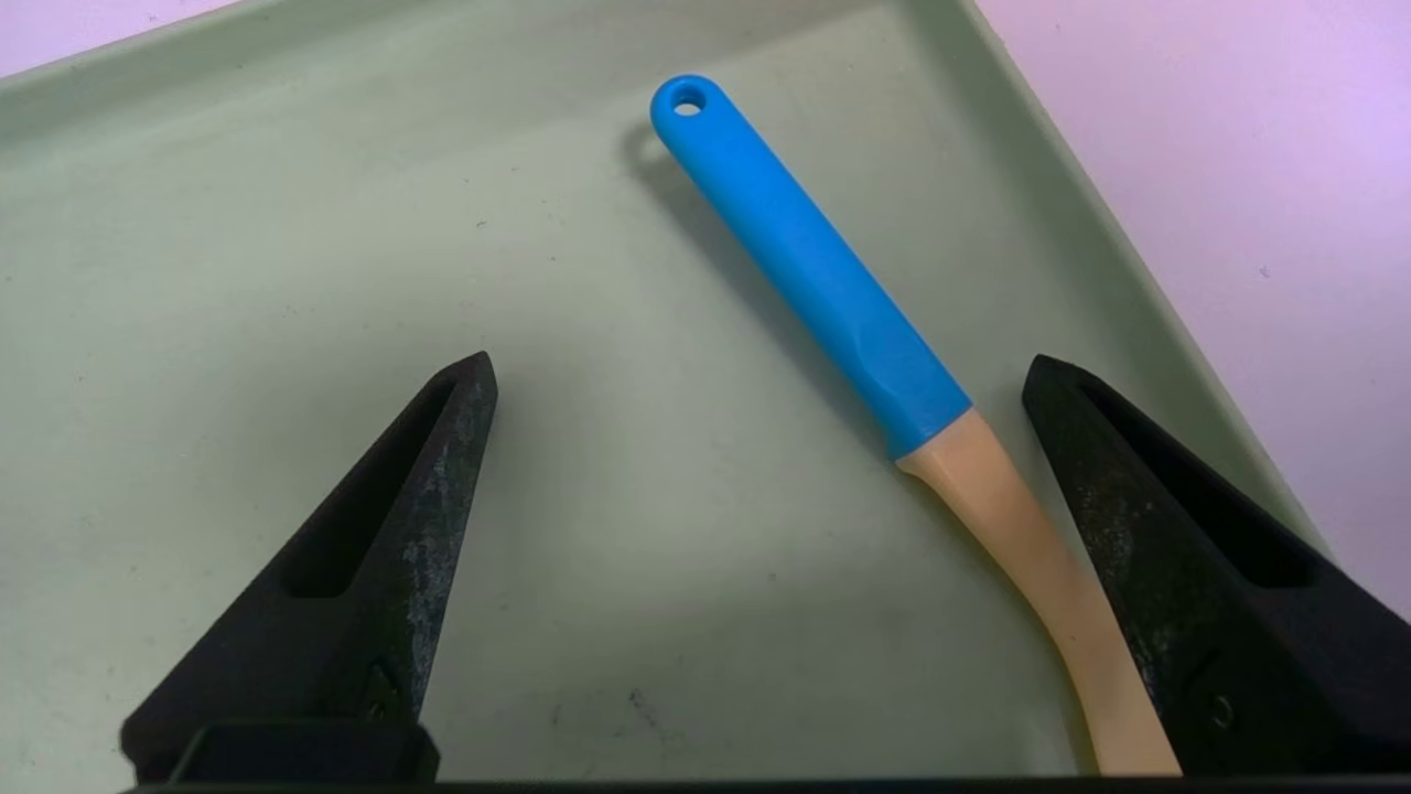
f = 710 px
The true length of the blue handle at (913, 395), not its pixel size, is 8 centimetres.
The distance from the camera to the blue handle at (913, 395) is 12 centimetres.
